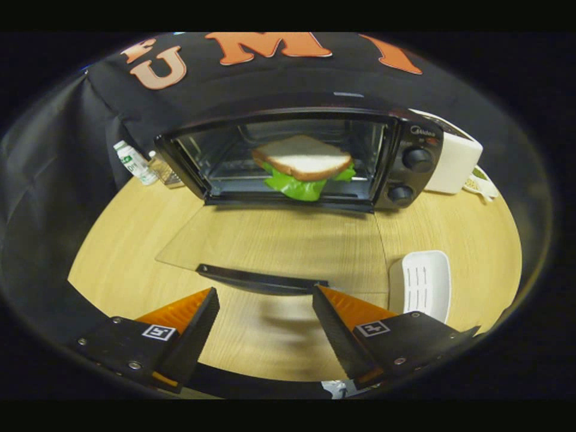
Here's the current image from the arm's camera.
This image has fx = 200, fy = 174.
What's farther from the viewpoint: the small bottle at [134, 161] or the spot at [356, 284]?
That's the small bottle at [134, 161].
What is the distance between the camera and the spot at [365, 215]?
The spot at [365, 215] sits about 30.2 centimeters away.
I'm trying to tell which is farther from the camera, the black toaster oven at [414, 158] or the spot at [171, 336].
It's the black toaster oven at [414, 158].
